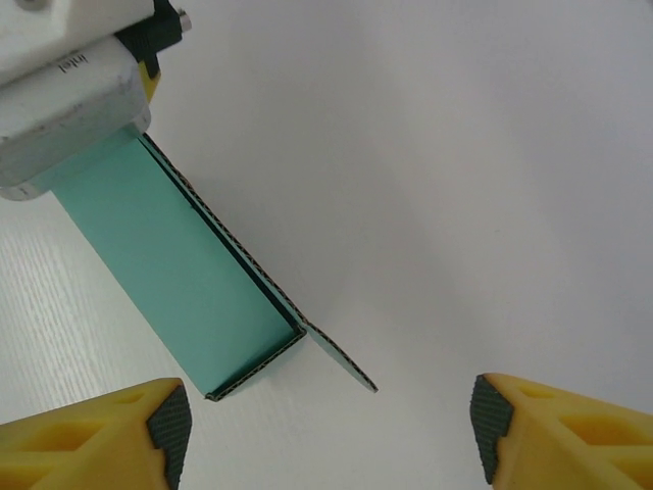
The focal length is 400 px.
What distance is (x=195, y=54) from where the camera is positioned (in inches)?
11.90

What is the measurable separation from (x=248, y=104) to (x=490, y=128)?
0.188m

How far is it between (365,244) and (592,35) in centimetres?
28.1

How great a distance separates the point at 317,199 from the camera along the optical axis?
0.935 ft

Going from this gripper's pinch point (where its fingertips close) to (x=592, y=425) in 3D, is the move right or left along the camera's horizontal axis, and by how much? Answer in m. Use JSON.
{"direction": "right", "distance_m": 0.047}

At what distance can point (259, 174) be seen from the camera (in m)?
0.285

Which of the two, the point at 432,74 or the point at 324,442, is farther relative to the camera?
the point at 432,74

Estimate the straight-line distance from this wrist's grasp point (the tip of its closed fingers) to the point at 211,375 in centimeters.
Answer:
6.2

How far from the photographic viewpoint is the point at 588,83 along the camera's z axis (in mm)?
332

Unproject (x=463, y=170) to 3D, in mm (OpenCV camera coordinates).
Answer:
(102, -56, 302)

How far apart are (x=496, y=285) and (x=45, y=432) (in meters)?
0.274

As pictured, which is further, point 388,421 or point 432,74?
point 432,74

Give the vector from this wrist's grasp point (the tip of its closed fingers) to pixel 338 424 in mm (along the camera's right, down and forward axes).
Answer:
(5, 79, 159)

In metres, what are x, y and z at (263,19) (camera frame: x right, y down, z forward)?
(-0.052, -0.179, 0.316)

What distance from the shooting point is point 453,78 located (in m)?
0.320

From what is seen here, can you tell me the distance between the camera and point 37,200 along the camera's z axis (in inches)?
10.38

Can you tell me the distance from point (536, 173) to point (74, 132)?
31.0 cm

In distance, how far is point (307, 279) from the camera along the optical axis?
0.272 metres

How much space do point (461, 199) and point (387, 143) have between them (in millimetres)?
70

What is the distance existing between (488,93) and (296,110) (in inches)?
6.14

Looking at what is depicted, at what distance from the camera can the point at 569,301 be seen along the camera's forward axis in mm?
287

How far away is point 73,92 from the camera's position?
0.085 metres

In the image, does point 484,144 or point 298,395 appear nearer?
point 298,395

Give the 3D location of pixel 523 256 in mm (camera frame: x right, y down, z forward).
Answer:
(143, 9, 291)

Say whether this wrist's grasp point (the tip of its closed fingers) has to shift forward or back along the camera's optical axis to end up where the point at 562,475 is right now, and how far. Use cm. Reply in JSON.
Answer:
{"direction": "back", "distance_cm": 3.4}
